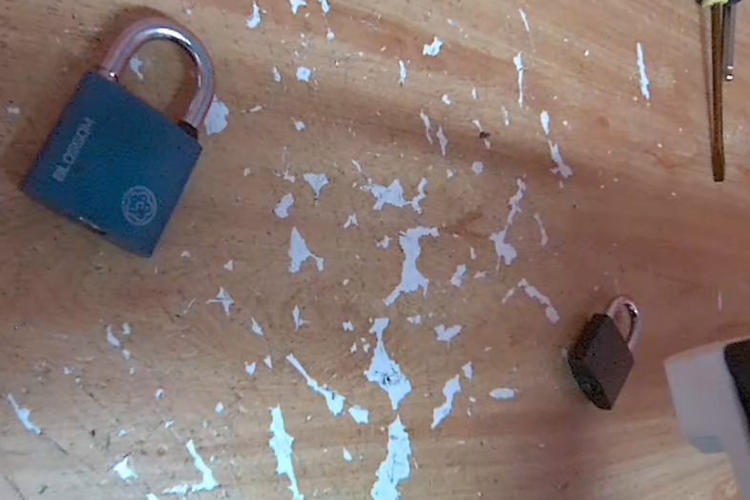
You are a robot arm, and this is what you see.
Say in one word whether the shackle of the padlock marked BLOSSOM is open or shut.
Shut
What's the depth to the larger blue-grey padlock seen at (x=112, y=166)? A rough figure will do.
173 millimetres
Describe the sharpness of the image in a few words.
Somewhat soft, with smeared fine detail
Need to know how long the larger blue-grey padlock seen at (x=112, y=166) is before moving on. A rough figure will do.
64 millimetres
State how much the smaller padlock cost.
Can't tell from the photo
